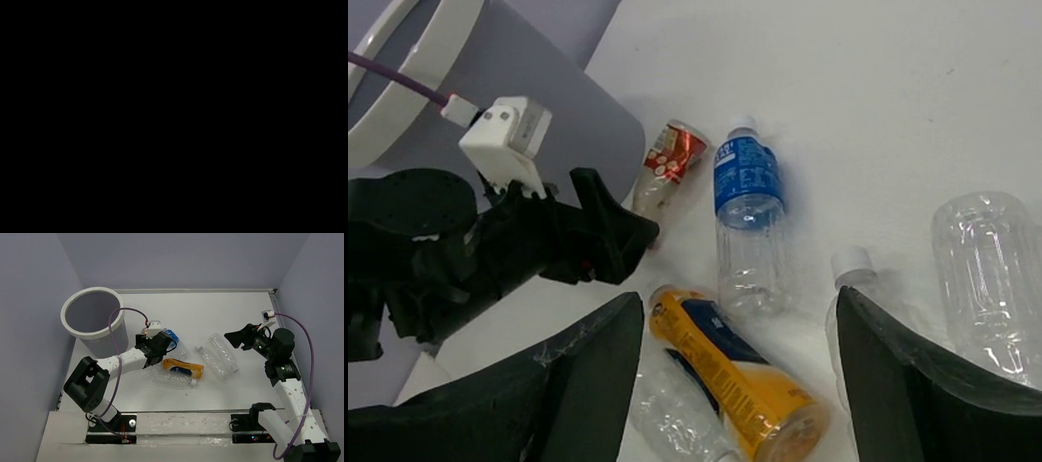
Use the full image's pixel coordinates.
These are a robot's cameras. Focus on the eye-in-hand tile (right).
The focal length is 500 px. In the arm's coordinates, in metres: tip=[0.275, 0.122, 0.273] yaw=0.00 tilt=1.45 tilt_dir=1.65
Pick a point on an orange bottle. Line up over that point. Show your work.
Orange bottle: at (736, 375)
Where the gripper would land: (959, 430)
Offset right in the picture ≈ -0.138 m
Offset up in the picture ≈ 0.046 m
Picture right, in the arm's axes = (cos(yaw), sin(yaw)) = (cos(0.00), sin(0.00)) = (1.000, 0.000)
Picture up, in the arm's axes = (-sin(yaw), cos(yaw)) = (0.000, 1.000)
Move = offset right × picture right + offset up × picture up = -0.138 × (1.000, 0.000) + 0.046 × (0.000, 1.000) = (-0.138, 0.046) m
Target = tip + move = (0.275, 0.122) + (-0.138, 0.046) = (0.137, 0.168) m
Length of the move = √((-0.138)² + 0.046²) = 0.145 m
Lined up to begin with (within 0.02 m)? 0.145 ≥ 0.02, so no
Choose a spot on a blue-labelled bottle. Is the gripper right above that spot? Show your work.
Blue-labelled bottle: at (749, 211)
Where the gripper would land: (959, 430)
Offset right in the picture ≈ -0.130 m
Offset up in the picture ≈ 0.193 m
Picture right, in the arm's axes = (cos(yaw), sin(yaw)) = (cos(0.00), sin(0.00)) = (1.000, 0.000)
Picture up, in the arm's axes = (-sin(yaw), cos(yaw)) = (0.000, 1.000)
Move = offset right × picture right + offset up × picture up = -0.130 × (1.000, 0.000) + 0.193 × (0.000, 1.000) = (-0.130, 0.193) m
Target = tip + move = (0.275, 0.122) + (-0.130, 0.193) = (0.145, 0.315) m
Length of the move = √((-0.130)² + 0.193²) = 0.233 m
Lined up (within 0.02 m)? 0.233 ≥ 0.02, so no
